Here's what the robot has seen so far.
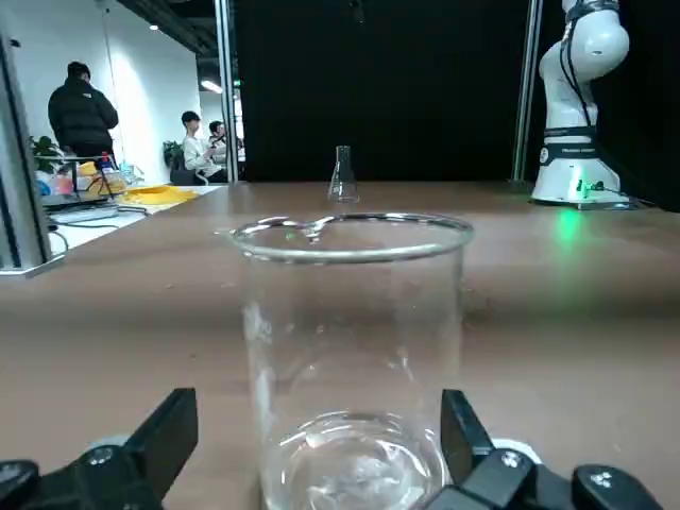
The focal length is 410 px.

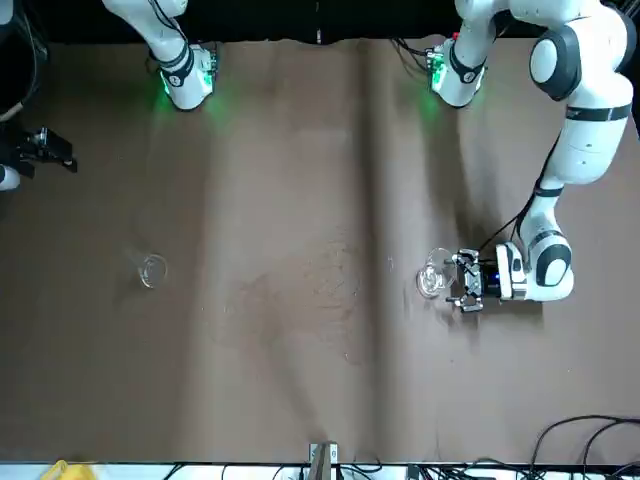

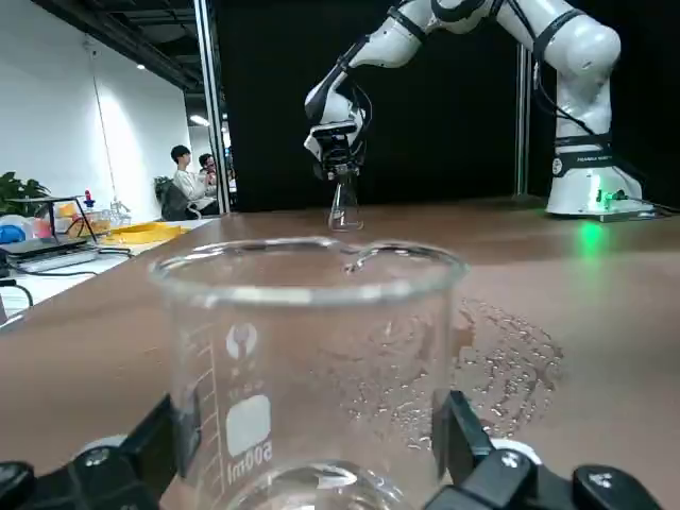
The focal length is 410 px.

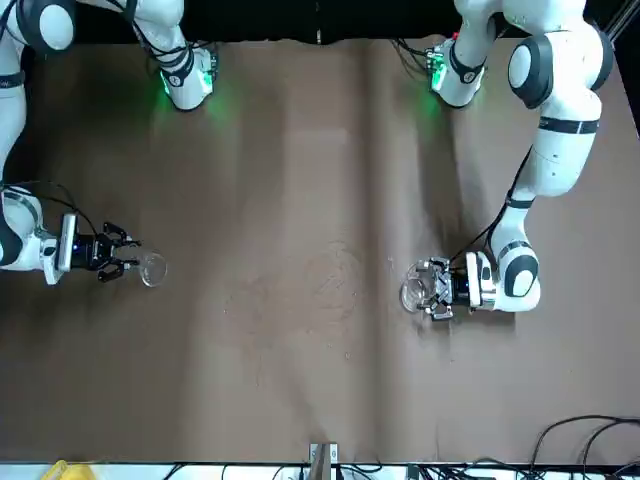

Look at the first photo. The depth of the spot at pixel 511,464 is 3.6 in.
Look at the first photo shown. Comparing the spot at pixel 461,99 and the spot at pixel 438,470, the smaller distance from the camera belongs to the spot at pixel 438,470.
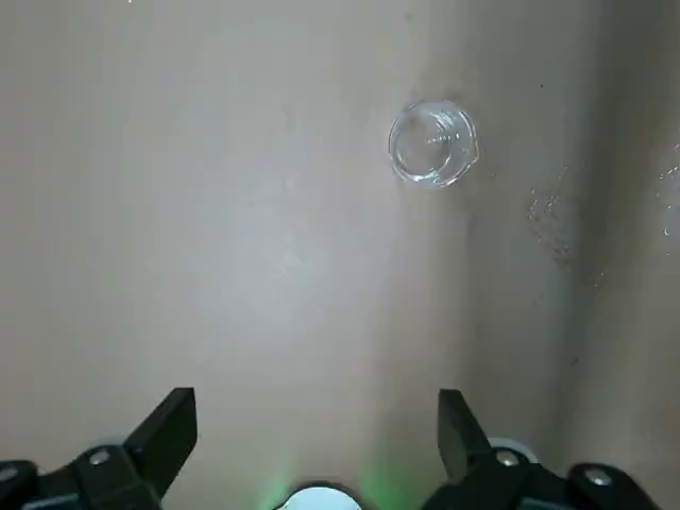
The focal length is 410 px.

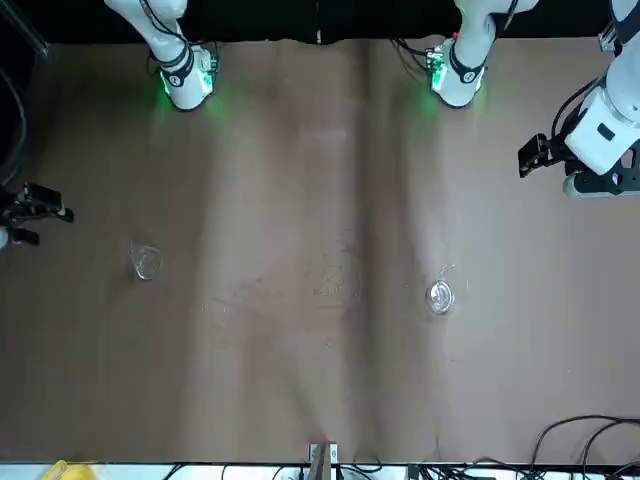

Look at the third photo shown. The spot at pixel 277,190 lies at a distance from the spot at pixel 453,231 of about 34.6 in.
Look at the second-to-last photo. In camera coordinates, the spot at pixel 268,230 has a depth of 23.4 in.
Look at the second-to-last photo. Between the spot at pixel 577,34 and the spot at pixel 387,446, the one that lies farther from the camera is the spot at pixel 387,446.
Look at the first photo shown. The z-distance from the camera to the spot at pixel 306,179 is 66.2 in.
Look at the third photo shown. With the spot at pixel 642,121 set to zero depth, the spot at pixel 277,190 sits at 25.7 in.
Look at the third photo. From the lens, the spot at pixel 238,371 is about 5.2 in away.
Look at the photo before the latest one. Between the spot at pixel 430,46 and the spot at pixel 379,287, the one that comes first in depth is the spot at pixel 430,46.
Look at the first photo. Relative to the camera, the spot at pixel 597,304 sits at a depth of 15.7 in.
